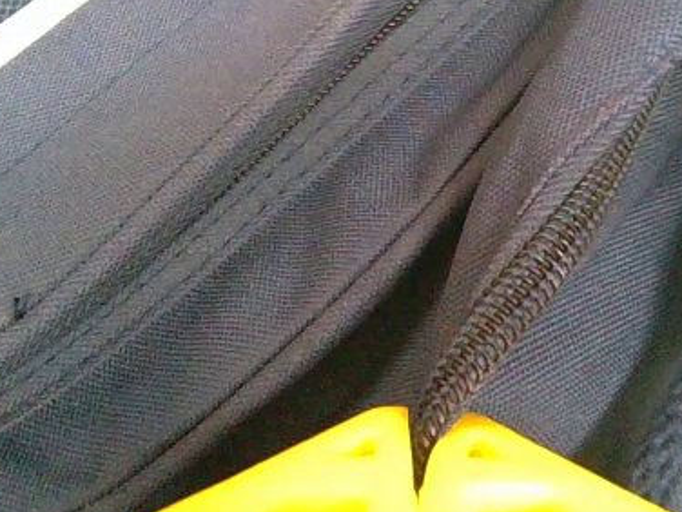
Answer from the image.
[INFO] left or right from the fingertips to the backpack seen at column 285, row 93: left
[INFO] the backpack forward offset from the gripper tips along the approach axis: 51 millimeters
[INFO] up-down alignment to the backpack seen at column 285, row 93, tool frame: 32 millimeters up
